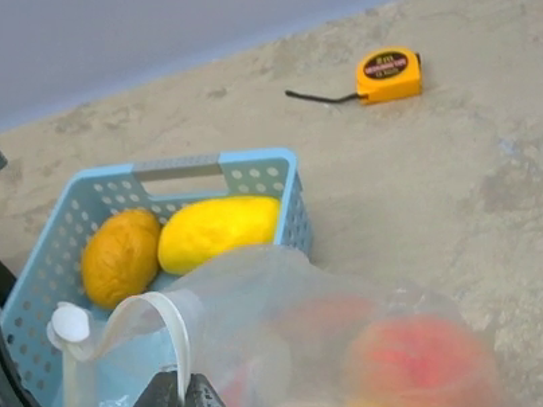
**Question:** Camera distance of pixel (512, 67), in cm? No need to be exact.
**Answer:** roughly 54 centimetres

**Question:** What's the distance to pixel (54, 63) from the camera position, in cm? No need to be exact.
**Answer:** roughly 73 centimetres

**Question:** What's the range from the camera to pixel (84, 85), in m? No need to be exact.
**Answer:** roughly 0.75 metres

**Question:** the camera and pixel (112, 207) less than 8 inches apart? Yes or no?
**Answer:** no

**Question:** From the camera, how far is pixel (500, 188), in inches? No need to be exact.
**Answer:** roughly 18 inches

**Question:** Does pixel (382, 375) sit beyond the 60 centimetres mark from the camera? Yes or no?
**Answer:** no

